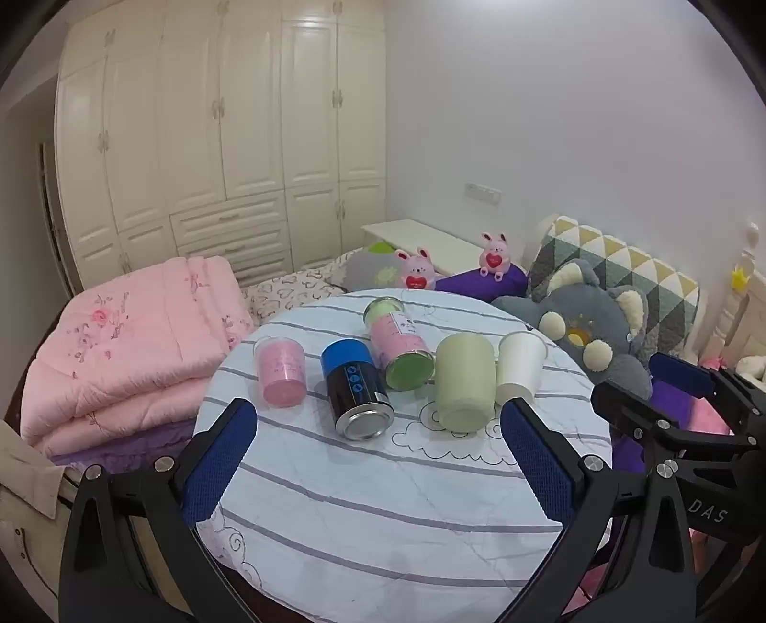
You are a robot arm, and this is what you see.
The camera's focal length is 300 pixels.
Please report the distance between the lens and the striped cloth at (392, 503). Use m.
0.240m.
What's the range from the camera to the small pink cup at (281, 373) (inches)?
12.8in.
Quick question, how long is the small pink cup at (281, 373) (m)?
0.089m.
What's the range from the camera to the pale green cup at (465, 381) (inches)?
11.8in.
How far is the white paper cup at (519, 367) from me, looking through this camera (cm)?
32.4cm.
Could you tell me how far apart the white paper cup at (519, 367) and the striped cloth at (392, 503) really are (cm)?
21.3cm.
